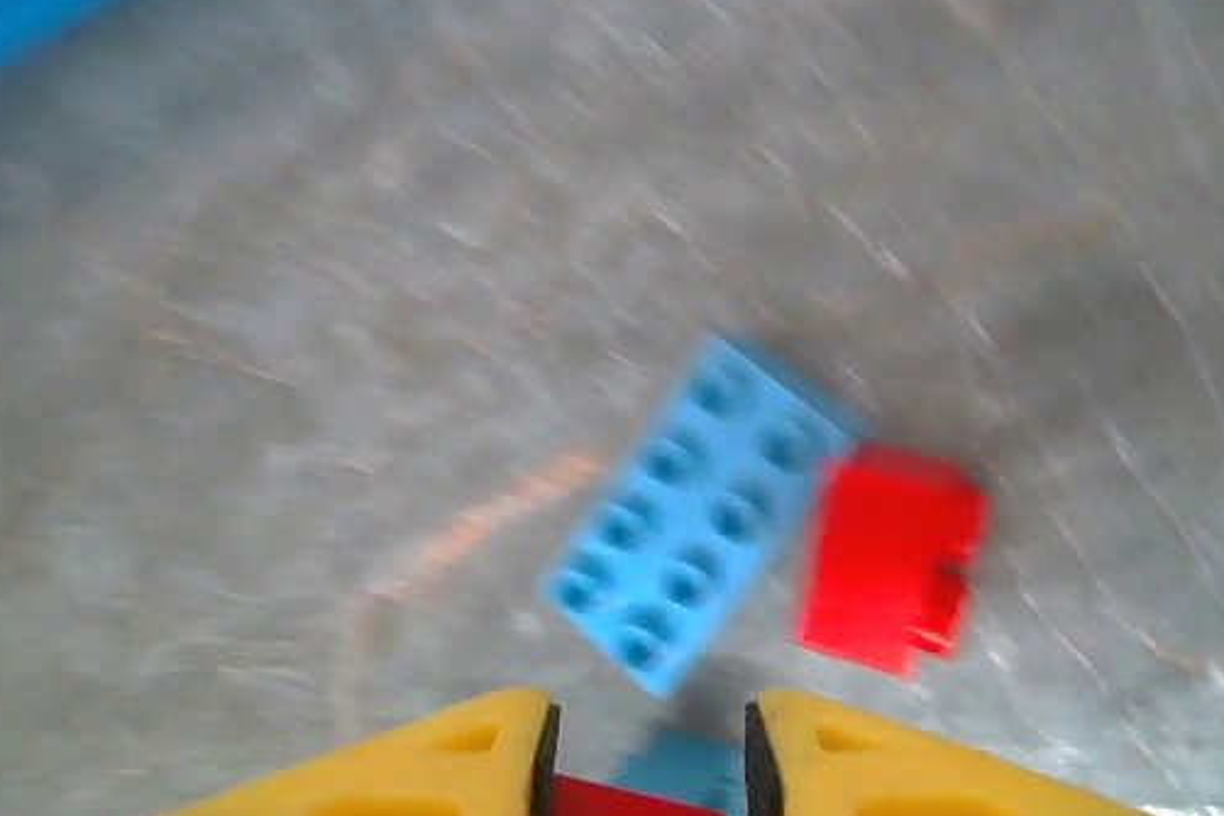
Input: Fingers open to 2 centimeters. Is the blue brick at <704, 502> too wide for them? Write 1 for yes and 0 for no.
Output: 1
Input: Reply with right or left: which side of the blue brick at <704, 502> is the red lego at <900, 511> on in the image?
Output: right
